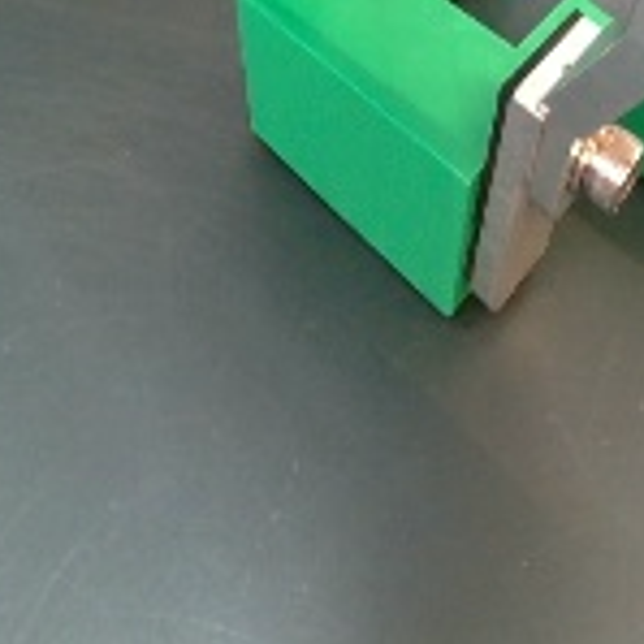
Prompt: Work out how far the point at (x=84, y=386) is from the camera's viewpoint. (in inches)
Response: The camera is 5.3 in from the point at (x=84, y=386).

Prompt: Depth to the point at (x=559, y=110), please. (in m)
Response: It's 0.108 m away.

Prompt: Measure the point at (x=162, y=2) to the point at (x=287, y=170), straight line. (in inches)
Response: The distance is about 2.6 in.

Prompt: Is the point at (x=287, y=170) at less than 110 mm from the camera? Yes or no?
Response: no

